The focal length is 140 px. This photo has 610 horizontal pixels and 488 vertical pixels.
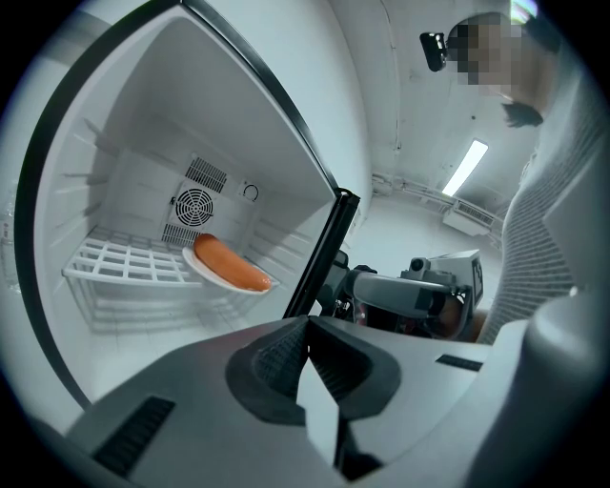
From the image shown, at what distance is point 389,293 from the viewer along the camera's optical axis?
0.102 metres

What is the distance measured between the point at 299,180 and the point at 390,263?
129.50 inches

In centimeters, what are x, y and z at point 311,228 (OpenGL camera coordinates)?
(0.9, 4.1, -33.7)

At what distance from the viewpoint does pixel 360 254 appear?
3237 mm

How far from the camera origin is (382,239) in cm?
310.1

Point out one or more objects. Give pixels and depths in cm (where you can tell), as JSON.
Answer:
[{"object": "white plate", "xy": [205, 272], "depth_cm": 19.4}, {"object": "white wire shelf", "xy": [115, 262]}, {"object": "orange sausage", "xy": [231, 264], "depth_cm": 22.0}]

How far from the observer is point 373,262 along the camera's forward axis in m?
3.098

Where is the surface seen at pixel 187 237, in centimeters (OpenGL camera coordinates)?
(-28.3, 1.8, -28.2)

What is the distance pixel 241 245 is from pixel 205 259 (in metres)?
0.201

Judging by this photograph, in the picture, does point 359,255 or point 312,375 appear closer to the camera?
point 312,375

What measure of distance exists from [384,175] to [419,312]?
3.354 meters

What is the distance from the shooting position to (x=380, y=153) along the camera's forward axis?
221.1 cm

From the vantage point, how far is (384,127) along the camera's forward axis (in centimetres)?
163.0

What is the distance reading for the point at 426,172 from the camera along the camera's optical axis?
2.069 meters

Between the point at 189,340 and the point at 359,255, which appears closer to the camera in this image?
the point at 189,340

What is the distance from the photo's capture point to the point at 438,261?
0.140 metres

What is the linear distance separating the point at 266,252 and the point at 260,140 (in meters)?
0.269

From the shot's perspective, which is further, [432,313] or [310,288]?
[310,288]
